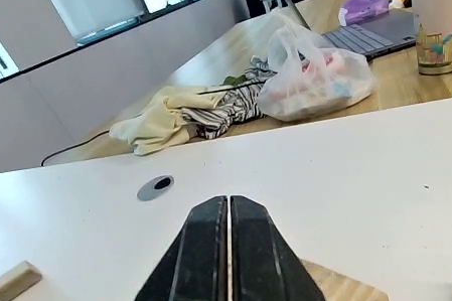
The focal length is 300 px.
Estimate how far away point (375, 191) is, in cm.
28.8
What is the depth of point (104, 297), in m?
0.293
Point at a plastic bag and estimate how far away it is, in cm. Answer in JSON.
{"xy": [319, 81], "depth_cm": 47.3}
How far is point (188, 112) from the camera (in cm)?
55.5
